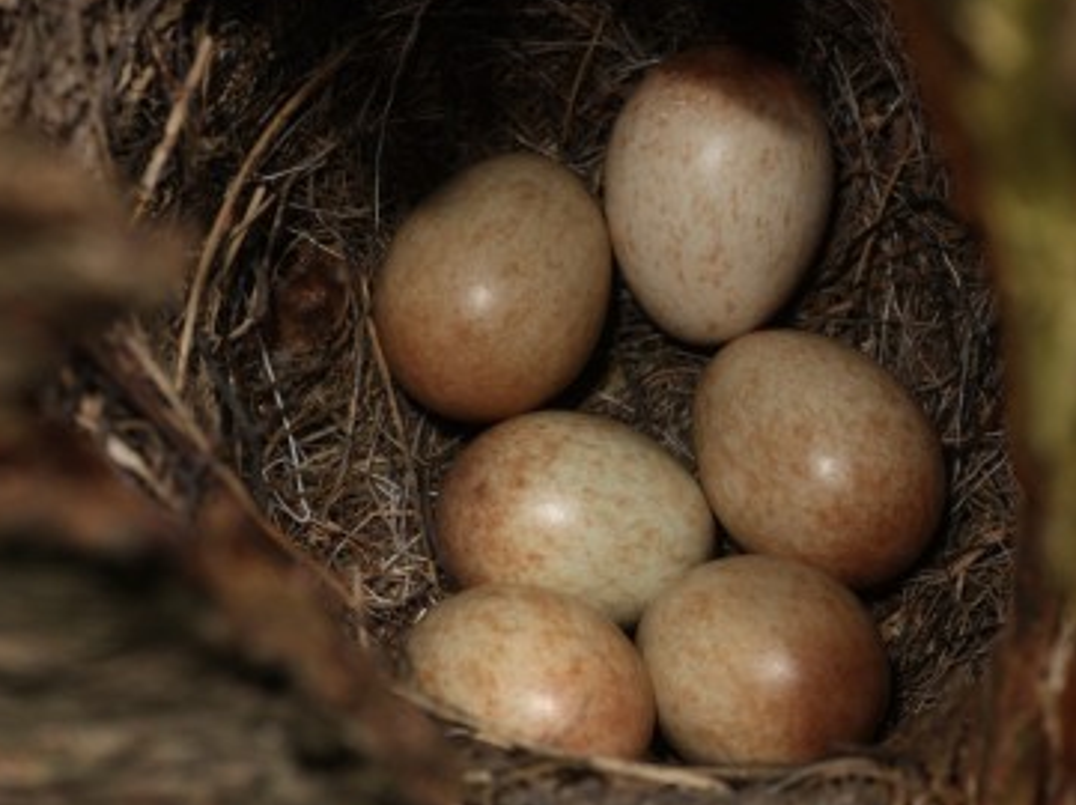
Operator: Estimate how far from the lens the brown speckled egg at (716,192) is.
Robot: about 16.4 centimetres
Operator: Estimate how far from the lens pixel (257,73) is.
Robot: about 16.2 centimetres
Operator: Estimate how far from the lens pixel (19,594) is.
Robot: about 12.2 centimetres
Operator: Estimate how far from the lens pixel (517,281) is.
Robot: about 16.4 centimetres
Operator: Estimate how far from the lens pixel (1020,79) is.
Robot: about 10.8 centimetres
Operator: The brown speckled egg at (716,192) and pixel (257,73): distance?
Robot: about 3.2 centimetres
